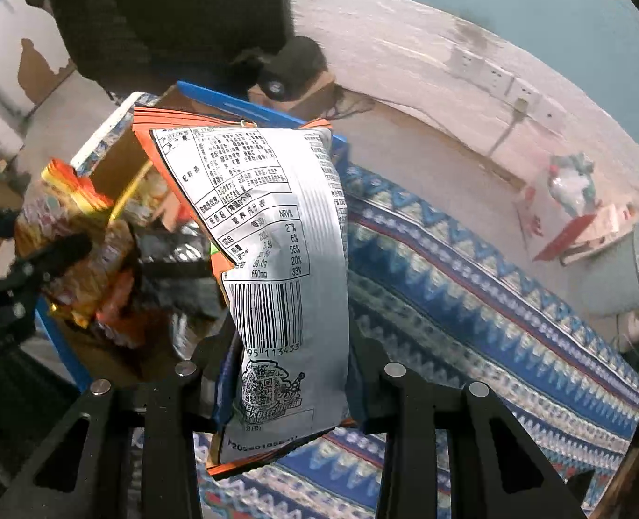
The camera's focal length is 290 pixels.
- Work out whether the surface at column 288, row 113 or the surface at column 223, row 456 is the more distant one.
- The surface at column 288, row 113
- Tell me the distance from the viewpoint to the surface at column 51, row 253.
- 0.108 m
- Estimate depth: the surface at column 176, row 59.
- 0.493 m
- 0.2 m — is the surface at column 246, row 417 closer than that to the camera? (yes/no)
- Yes
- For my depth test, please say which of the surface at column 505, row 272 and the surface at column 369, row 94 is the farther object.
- The surface at column 369, row 94
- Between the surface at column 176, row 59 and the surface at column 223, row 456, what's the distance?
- 0.742 m
